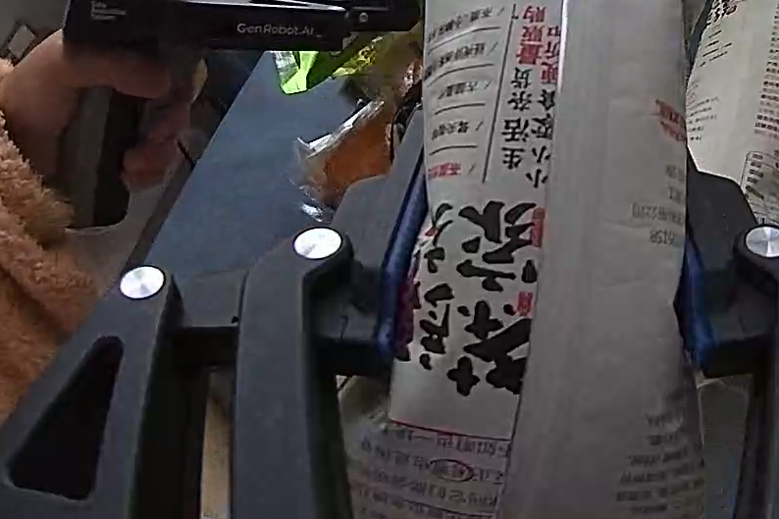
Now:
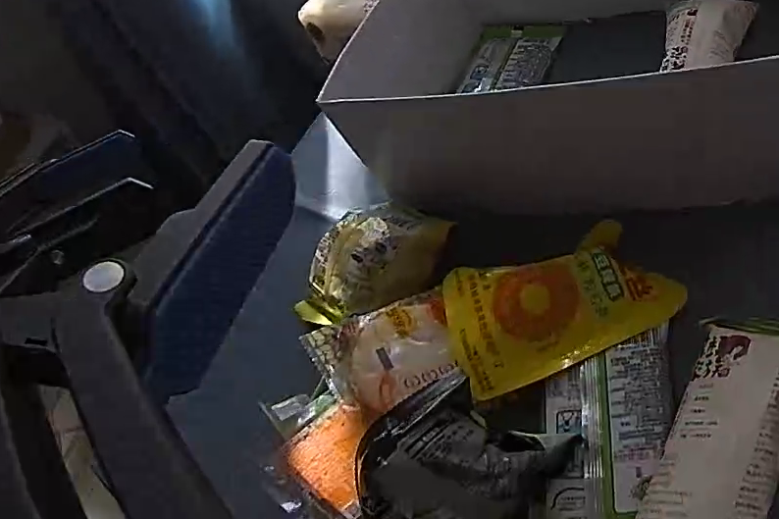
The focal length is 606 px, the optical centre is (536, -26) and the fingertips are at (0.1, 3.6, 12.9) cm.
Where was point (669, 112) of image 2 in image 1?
out of view
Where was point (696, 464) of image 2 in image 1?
[718, 77]
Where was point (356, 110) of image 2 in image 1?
out of view
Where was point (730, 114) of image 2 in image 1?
out of view
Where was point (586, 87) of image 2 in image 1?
out of view
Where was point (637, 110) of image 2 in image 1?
out of view
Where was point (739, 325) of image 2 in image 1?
out of view
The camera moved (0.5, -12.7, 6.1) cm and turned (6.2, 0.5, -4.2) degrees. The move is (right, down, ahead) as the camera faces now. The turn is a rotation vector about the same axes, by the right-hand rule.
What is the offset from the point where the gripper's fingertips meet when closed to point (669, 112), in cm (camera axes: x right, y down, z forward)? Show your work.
In image 1: out of view, so can't triangulate
Depth ≈ 29.5 cm
Right of the camera ≈ 6.7 cm
Down from the camera ≈ 7.0 cm
From the fingertips = (right, down, depth) − fingertips = (6.7, 7.0, 29.5) − (0.1, 3.6, 12.9) = (6.6, 3.4, 16.6) cm
Between the fingers? no
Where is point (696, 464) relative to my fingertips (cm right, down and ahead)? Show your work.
In image 1: (718, 77)
Lens distortion: too large to triangulate
Depth ≈ 18.1 cm
Right of the camera ≈ 6.5 cm
Down from the camera ≈ 20.1 cm
From the fingertips = (right, down, depth) − fingertips = (6.5, 20.1, 18.1) − (0.1, 3.6, 12.9) = (6.4, 16.5, 5.2) cm
Between the fingers? no
